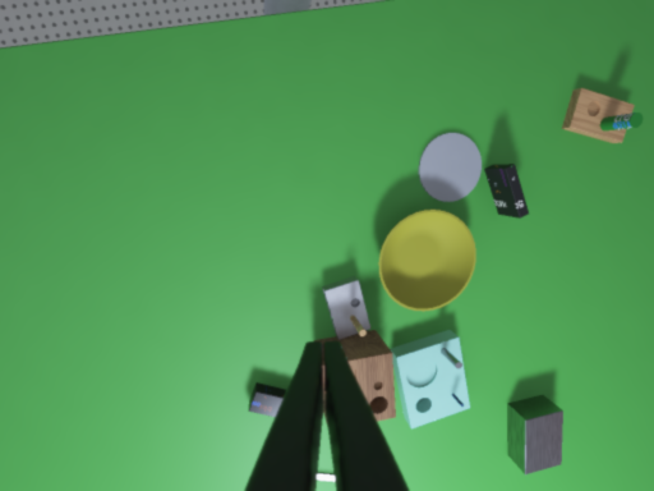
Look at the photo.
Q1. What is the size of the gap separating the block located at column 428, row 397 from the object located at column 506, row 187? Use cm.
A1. 18.3

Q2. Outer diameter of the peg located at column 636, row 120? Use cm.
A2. 1.9

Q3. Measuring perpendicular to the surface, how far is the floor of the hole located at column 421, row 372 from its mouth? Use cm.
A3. 0.5

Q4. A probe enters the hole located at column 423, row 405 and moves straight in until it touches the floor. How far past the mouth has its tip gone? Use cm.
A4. 2.3

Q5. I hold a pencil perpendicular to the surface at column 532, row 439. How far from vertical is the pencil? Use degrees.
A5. 3

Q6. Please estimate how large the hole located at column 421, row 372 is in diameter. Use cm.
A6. 4.8

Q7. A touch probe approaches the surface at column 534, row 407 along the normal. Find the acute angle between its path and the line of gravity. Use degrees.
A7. 90

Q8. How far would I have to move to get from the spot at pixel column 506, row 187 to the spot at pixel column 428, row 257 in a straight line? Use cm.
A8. 13.5

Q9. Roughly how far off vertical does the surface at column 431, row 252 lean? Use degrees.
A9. 90

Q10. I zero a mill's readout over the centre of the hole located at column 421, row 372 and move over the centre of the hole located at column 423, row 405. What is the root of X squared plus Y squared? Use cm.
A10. 5.3

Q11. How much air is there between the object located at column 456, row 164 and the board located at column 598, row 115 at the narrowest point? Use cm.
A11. 13.1

